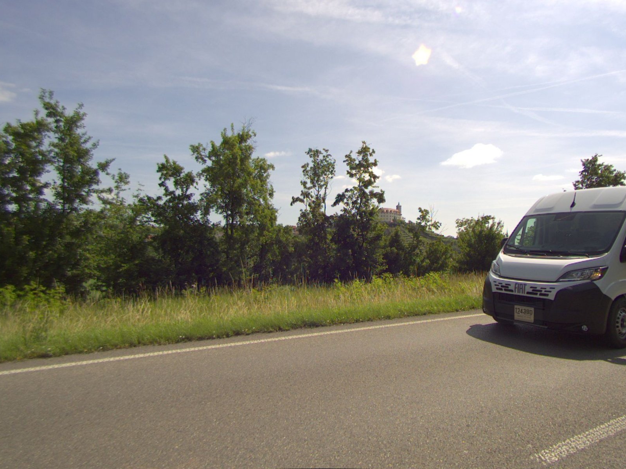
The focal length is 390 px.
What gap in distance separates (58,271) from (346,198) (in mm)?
16329

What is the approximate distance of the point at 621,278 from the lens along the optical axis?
559 cm

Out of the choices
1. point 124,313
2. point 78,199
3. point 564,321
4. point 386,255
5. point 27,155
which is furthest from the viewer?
point 386,255

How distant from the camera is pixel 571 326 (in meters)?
6.67

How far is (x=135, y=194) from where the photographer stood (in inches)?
776

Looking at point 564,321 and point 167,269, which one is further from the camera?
point 167,269

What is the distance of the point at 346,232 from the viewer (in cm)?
2361

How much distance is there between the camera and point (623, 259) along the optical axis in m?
6.01

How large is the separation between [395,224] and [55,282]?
2089 cm

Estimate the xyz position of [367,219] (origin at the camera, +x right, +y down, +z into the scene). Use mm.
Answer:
(3725, -992, 26184)

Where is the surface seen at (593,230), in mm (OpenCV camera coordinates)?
(5945, -79, 7980)

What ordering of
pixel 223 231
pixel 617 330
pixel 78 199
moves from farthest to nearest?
pixel 223 231 → pixel 78 199 → pixel 617 330

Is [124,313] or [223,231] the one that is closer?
[124,313]

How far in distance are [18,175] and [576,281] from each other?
65.4 ft

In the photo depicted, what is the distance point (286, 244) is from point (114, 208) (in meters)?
9.29

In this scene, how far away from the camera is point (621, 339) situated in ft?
19.1

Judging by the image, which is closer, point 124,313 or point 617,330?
point 617,330

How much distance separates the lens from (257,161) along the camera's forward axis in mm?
22757

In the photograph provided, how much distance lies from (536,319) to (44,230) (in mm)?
17525

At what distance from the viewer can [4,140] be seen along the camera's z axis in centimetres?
1738

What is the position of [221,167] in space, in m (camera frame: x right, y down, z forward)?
(-4.52, -3.17, 19.26)

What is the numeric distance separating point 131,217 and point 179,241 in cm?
269

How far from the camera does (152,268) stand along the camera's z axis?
1872 cm
